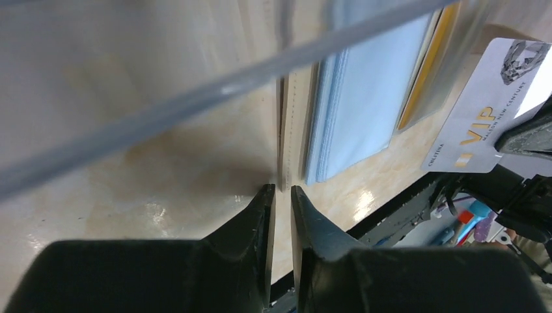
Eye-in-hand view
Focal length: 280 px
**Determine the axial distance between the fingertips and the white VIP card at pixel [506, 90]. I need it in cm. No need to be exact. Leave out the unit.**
5

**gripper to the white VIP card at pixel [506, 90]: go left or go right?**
right

